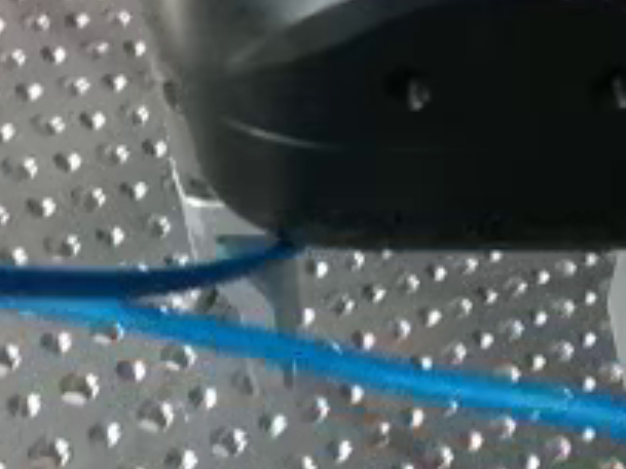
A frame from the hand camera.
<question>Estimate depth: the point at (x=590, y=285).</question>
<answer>about 337 mm</answer>
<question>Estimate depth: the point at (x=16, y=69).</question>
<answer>about 301 mm</answer>
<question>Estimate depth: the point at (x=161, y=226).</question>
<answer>about 284 mm</answer>
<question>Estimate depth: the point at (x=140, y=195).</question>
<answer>about 287 mm</answer>
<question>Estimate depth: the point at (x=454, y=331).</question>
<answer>about 299 mm</answer>
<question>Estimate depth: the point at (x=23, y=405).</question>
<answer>about 235 mm</answer>
